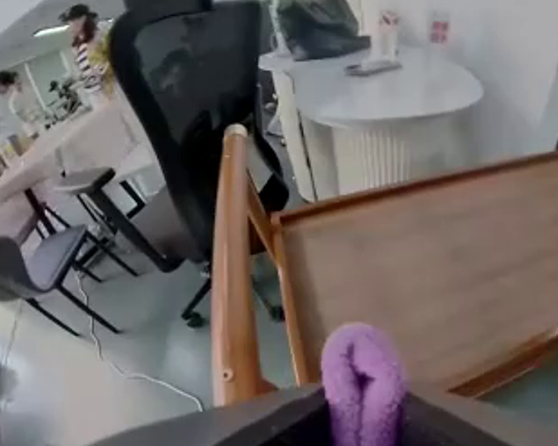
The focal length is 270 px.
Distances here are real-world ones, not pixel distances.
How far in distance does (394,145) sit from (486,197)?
0.729ft

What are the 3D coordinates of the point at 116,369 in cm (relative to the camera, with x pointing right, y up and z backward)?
(-77.3, -63.4, -111.5)

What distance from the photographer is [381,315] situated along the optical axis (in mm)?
268

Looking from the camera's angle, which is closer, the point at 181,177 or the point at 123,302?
the point at 181,177

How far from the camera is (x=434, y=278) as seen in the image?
0.276 metres

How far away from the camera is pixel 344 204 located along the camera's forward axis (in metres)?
0.396

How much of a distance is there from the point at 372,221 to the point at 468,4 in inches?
32.25

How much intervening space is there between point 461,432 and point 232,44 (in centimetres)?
82.0

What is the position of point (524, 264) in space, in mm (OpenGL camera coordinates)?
(299, -47, -245)

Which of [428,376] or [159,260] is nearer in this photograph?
[428,376]

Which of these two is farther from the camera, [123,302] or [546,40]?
[123,302]

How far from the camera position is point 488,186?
13.70 inches

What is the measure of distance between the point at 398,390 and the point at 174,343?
125.9cm

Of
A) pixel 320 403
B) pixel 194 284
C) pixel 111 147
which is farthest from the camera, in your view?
pixel 111 147

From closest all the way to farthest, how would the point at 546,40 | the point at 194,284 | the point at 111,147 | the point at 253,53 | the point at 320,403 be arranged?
the point at 320,403 < the point at 546,40 < the point at 253,53 < the point at 194,284 < the point at 111,147

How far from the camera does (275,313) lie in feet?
3.619

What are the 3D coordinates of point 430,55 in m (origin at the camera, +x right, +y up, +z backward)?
(0.378, 0.468, -0.598)

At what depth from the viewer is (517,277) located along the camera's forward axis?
0.238m

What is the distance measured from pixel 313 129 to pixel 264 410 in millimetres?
1151

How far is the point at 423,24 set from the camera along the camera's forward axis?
2.775ft

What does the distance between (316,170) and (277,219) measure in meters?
0.935

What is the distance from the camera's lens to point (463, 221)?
0.319m

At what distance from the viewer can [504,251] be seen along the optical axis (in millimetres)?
266
